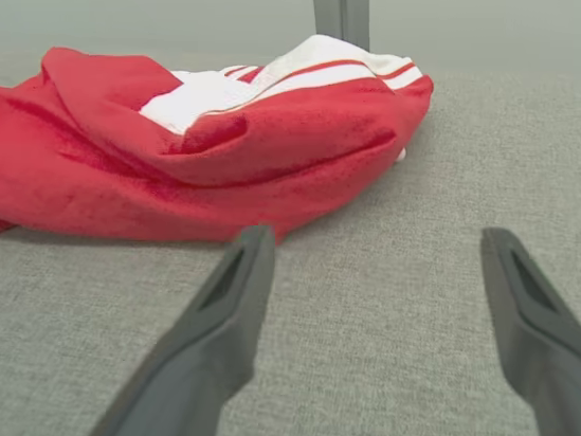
Prompt: what's the real distance point (220, 325) to point (480, 89)
(Unit: inches) Digits only.
Response: 13.3

Prompt: Please compute the straight-line distance between point (330, 275) and point (64, 362). (Unit: inches) Digits only.
Response: 4.3

Prompt: Point (220, 325) closer than 1 inch to the lens?
Response: nope

